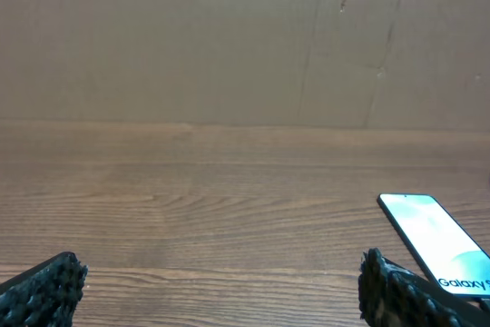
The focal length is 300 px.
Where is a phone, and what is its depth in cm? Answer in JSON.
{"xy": [442, 241], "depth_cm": 33.1}
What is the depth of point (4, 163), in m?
0.47
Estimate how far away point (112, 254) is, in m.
0.31
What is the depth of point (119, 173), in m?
0.45
